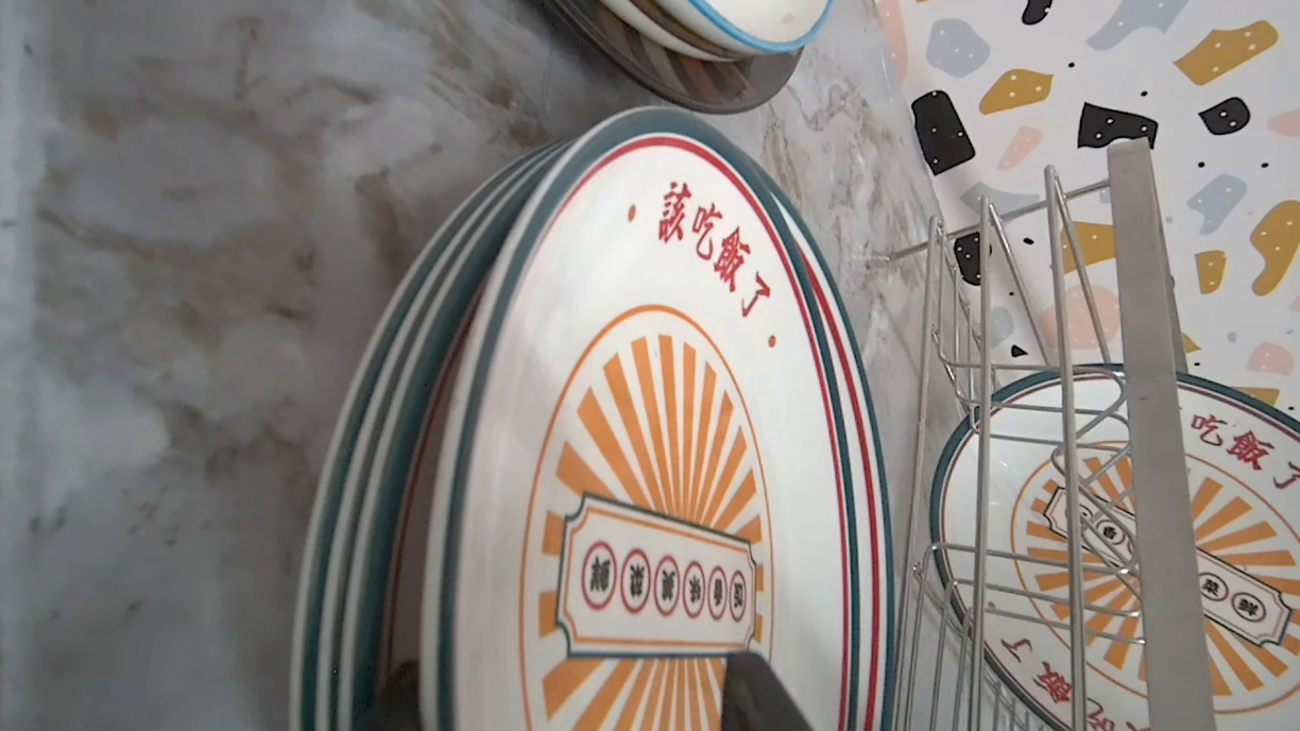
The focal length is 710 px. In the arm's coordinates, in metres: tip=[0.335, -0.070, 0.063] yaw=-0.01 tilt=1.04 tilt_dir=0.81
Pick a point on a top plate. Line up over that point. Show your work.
Top plate: at (654, 465)
Going straight down, the gripper lands at: (484, 685)
Error right in the picture: about 0.061 m
Error up in the picture: about 0.030 m
Picture right, in the arm's axes = (cos(yaw), sin(yaw)) = (cos(-0.01), sin(-0.01)) = (1.000, -0.010)
Picture up, in the arm's axes = (-sin(yaw), cos(yaw)) = (0.010, 1.000)
Move = error right * picture right + error up * picture up = 0.061 * (1.000, -0.010) + 0.030 * (0.010, 1.000) = (0.061, 0.029) m
Target = tip + move = (0.335, -0.070) + (0.061, 0.029) = (0.396, -0.041) m
Distance to move = sqrt(0.061^2 + 0.029^2) = 0.068 m
Lined up before moving (within 0.02 m)? 0.068 >= 0.02, so no
